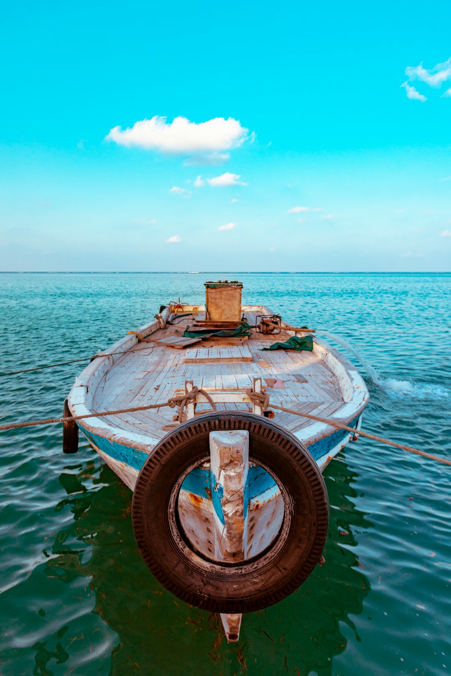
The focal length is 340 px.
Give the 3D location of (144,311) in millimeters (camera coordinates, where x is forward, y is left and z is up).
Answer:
(33219, 8023, 2578)

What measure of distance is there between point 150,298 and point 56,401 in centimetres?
4202

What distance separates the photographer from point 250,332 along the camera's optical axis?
970 centimetres

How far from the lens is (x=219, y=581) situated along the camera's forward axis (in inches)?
106

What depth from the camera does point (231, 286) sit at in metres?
9.86

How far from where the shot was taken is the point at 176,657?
3.18 metres

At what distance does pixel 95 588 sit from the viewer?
12.8 feet

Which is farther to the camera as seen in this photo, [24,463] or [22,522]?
[24,463]

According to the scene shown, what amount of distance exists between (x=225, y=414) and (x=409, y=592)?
3.31 meters

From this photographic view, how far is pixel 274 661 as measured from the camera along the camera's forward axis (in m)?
3.17

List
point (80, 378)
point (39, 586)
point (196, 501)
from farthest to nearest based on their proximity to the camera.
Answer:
1. point (80, 378)
2. point (39, 586)
3. point (196, 501)

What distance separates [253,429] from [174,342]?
20.8 ft

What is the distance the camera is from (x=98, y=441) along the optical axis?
4289 mm

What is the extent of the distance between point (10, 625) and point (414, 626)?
4168 millimetres

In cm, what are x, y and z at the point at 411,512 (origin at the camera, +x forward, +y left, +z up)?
(513, -283, -265)

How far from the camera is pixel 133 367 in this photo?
7367 mm

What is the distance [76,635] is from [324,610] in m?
2.59

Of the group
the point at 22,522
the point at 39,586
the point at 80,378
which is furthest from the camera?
the point at 80,378

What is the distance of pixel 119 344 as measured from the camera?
325 inches

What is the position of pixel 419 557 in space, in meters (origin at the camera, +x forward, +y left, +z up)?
(4.29, -2.47, -2.79)

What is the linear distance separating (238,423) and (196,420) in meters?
0.33

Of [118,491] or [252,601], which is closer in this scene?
[252,601]

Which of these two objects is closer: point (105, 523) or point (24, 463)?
point (105, 523)
